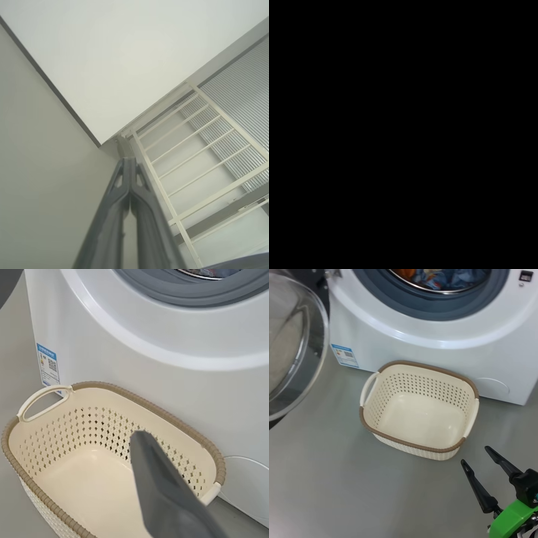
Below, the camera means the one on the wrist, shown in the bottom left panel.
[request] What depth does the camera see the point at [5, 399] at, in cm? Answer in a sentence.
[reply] Relative to the camera, the point at [5, 399] sits at a depth of 70.1cm.
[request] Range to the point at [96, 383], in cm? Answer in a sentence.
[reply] In this image, the depth of the point at [96, 383] is roughly 54.8cm.
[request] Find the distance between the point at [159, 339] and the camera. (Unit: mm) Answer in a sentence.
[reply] Looking through the camera, the point at [159, 339] is about 469mm away.
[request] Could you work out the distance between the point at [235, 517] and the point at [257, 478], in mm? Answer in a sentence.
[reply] Measured point to point, the point at [235, 517] and the point at [257, 478] are 97mm apart.
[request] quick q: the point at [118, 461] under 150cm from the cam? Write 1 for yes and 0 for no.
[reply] 1
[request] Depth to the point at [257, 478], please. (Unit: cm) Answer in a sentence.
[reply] The point at [257, 478] appears at a camera distance of 46.4cm.
